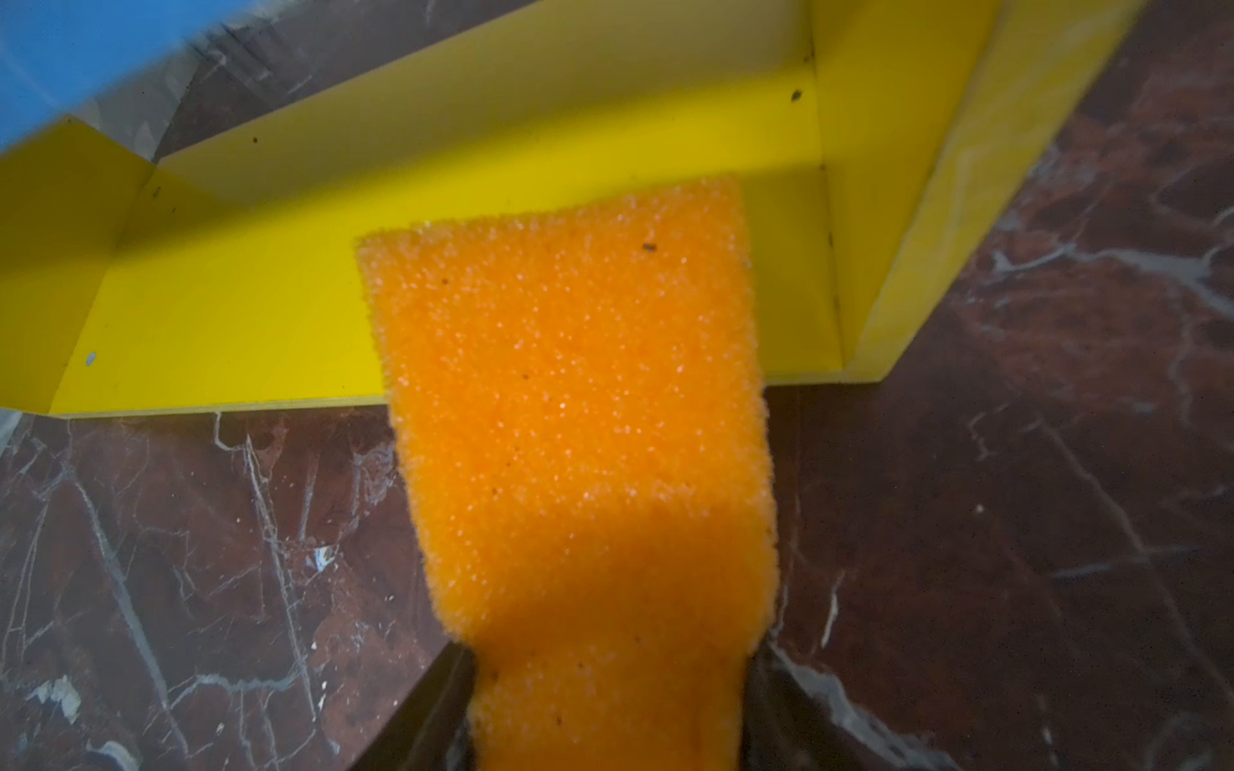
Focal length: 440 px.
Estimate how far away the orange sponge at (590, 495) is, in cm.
8.1
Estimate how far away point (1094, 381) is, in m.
0.115
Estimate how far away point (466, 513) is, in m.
0.081
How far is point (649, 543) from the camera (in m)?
0.078
